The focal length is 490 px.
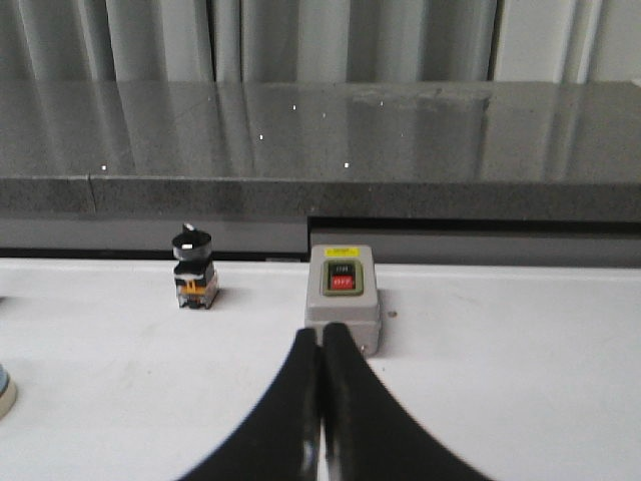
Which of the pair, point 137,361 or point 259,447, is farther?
point 137,361

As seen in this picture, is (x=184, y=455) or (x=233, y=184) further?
(x=233, y=184)

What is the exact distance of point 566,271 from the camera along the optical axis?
0.513 metres

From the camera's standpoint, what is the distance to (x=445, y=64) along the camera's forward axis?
1074 millimetres

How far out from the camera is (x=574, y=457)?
309mm

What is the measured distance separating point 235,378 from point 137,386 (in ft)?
0.237

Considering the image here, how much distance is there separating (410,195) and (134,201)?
0.282 metres

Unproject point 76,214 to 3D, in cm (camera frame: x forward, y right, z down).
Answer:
(53.7, -26.0, -1.5)

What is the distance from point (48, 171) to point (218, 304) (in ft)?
0.769

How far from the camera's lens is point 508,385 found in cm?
36.7

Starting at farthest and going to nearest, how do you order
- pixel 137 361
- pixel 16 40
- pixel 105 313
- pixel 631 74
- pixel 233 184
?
pixel 16 40, pixel 631 74, pixel 233 184, pixel 105 313, pixel 137 361

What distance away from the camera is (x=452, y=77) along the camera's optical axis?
1082 mm

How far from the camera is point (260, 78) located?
3.559 ft

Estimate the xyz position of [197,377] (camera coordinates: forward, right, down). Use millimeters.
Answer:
(378, -91, 113)

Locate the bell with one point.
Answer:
[5,389]

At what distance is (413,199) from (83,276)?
34.8 centimetres

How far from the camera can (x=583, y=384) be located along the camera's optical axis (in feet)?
1.203

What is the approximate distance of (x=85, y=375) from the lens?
0.382 meters
